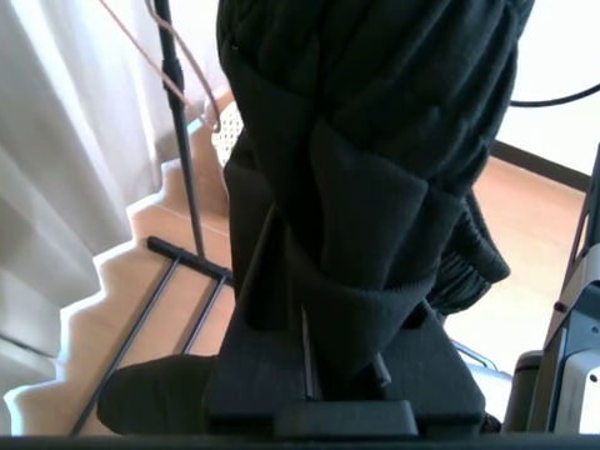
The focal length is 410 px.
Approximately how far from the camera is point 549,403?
39.7 centimetres

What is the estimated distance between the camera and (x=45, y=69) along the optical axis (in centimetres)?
74.6

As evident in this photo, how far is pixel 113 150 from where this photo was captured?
1141 millimetres

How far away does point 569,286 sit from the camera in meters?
0.455

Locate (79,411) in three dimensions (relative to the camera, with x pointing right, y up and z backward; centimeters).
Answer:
(-60.0, -50.9, -108.7)

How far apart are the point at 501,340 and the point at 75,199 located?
1241 mm

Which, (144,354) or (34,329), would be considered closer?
(34,329)

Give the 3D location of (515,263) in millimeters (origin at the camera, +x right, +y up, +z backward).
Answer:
(697, -123, -1337)

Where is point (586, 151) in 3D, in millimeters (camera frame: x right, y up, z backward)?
(965, 247, -1393)

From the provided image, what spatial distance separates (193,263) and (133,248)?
211mm

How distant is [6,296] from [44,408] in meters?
0.395

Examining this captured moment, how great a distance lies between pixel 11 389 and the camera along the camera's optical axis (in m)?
1.037

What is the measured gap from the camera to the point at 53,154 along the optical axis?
870 mm

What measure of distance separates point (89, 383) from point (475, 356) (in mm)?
1041

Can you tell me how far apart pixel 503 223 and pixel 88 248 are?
52.92 inches

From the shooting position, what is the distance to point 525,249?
1.363 m

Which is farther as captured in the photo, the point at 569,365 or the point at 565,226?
the point at 565,226

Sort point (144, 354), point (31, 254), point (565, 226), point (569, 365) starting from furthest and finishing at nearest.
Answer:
point (565, 226)
point (144, 354)
point (31, 254)
point (569, 365)

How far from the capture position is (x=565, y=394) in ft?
1.288

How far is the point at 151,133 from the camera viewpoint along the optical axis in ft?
4.235

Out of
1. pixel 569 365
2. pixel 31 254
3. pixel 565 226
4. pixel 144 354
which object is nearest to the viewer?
pixel 569 365

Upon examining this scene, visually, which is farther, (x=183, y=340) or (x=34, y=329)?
(x=183, y=340)

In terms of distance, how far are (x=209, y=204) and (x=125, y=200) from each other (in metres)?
0.278
